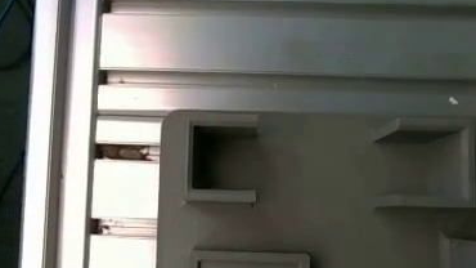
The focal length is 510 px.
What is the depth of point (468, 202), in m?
0.214
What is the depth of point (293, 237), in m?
0.256
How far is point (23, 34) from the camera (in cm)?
116.4
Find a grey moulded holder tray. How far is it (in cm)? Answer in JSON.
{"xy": [430, 150], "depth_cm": 25.2}
